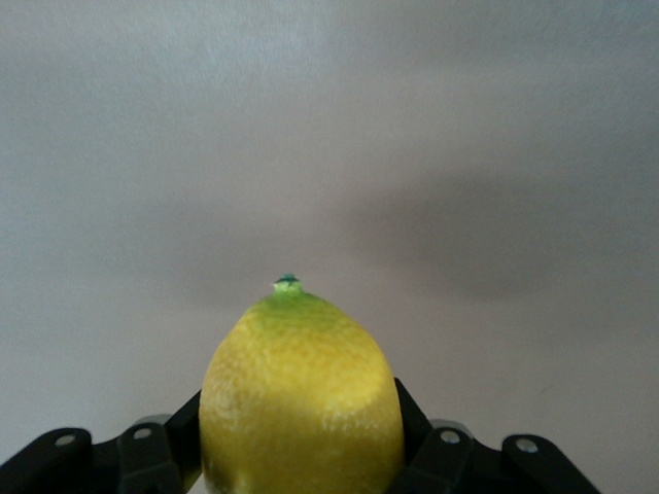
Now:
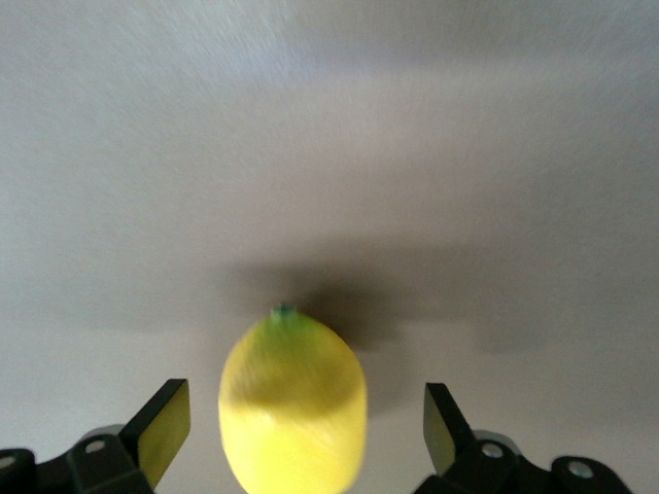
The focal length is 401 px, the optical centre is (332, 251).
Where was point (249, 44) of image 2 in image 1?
[200, 63]
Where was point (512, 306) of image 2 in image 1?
[377, 227]
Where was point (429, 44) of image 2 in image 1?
[301, 62]
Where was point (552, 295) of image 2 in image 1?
[400, 219]
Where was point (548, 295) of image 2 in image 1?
[398, 219]
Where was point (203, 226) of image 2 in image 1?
[176, 179]
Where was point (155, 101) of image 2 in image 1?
[145, 97]
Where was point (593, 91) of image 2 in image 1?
[395, 87]
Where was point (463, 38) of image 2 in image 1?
[319, 58]
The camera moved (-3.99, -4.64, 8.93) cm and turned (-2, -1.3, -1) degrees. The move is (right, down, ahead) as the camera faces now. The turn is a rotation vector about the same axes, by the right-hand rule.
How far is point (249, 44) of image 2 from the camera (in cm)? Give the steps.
In image 1: (200, 63)
Lens distortion: small
Without the rotation = (200, 63) rotated by (2, 1.3, 1) degrees = (211, 45)
Shift in x = 211 − 249 = -38 px
Pixels from centre = 211 − 332 = -121 px
Depth = (focal length × move right − pixels from centre × move ahead) / shift = (401 × (-3.99) − (-121) × 8.93) / (-38) = (-1599.99 − (-1080.53)) / (-38) = -519.46 / (-38) = 13.7 cm
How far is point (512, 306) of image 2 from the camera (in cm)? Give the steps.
In image 1: (377, 227)
Lens distortion: small
Without the rotation = (377, 227) rotated by (2, 1.3, 1) degrees = (387, 214)
Shift in x = 387 − 512 = -125 px
Pixels from centre = 387 − 332 = 55 px
Depth = (focal length × move right − pixels from centre × move ahead) / shift = (401 × (-3.99) − 55 × 8.93) / (-125) = (-1599.99 − 491.15) / (-125) = -2091.14 / (-125) = 16.7 cm
